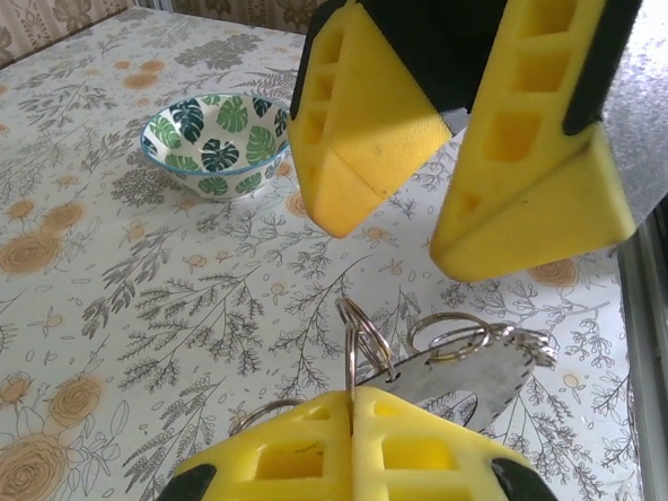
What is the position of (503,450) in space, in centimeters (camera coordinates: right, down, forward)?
(2.6, 3.0, 6.6)

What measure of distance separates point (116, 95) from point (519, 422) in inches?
20.47

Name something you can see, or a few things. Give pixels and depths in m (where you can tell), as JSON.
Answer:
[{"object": "leaf-patterned bowl", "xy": [211, 143], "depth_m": 0.408}, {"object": "thin wire keyring", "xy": [363, 332]}]

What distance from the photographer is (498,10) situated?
122 mm

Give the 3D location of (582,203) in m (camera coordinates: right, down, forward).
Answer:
(0.044, -0.008, 0.077)

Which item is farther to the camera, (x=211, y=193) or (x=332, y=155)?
(x=211, y=193)

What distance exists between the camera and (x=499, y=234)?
83 mm

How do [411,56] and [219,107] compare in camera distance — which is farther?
[219,107]

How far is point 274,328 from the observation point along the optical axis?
11.57 inches

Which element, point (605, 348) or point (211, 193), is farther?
point (211, 193)

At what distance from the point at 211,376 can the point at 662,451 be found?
26.5 centimetres

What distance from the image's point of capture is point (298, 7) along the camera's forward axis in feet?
2.21

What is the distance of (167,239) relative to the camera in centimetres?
34.9

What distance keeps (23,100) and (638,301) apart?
2.073 feet

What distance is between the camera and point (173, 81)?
53.2 centimetres

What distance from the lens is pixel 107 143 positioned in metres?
0.44

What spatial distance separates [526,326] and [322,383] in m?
0.14

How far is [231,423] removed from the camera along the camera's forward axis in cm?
24.9
